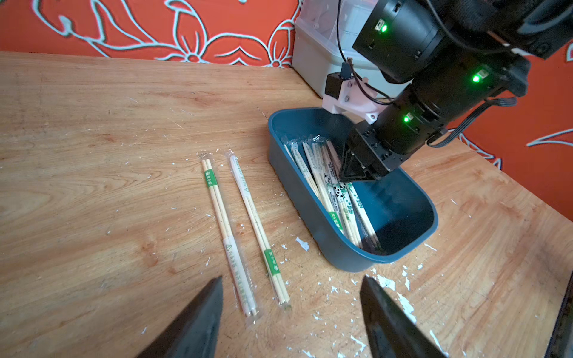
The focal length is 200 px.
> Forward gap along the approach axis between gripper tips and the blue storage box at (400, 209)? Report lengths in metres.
0.183 metres
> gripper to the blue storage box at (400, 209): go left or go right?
right
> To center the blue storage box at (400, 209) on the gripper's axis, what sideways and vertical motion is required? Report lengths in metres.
0.168 metres to the right / 0.092 metres down
